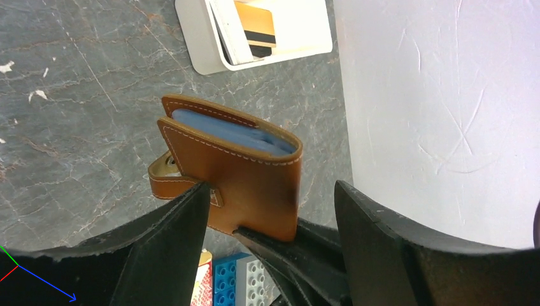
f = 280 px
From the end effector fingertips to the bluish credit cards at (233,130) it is 4 centimetres.
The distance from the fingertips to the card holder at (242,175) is 2 centimetres.
